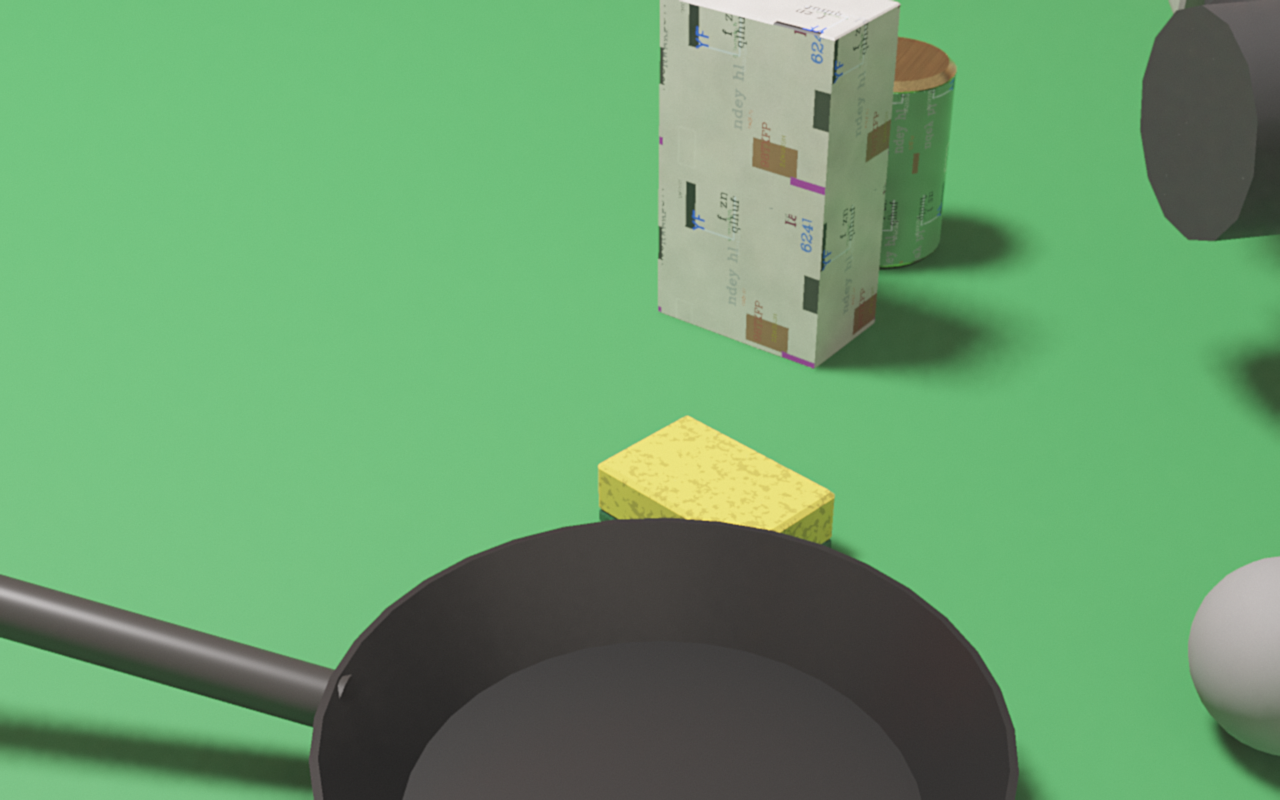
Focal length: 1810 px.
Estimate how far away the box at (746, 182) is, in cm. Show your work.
Actual size: about 11.3 cm
Opposite edges: (659, 182), (885, 184)
Size in the image = sqrt((885 - 659)^2 + (184 - 182)^2) = 226 px
Depth = focal length * actual size / size in the image = 1810 * 11.3 / 226 = 90.5 cm
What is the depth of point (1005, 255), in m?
1.008
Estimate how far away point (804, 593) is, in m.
0.705
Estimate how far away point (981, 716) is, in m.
0.633
